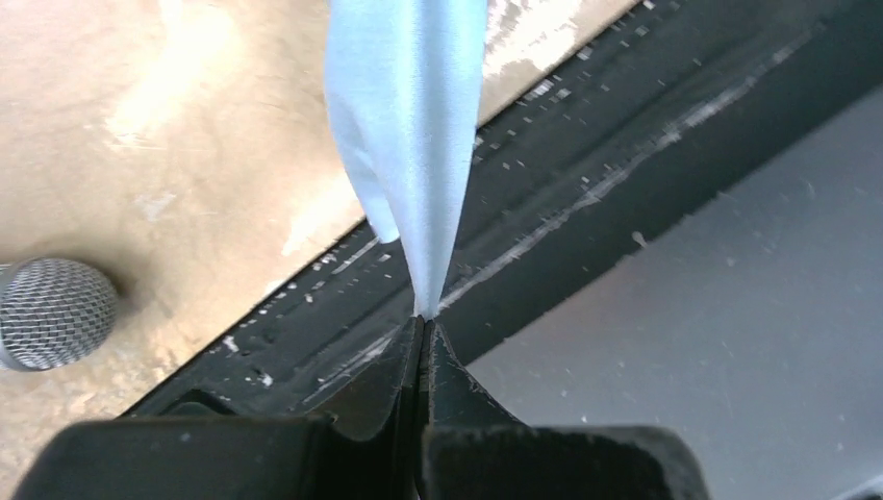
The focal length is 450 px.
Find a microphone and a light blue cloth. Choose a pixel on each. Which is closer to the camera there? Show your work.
Microphone: pixel (56, 292), depth ≈ 18.6 cm
Light blue cloth: pixel (406, 44), depth ≈ 11.0 cm
Compare the depths: 11.0 < 18.6
Answer: light blue cloth
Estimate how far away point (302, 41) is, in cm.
18.6
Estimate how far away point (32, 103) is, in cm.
18.2
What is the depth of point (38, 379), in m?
0.25
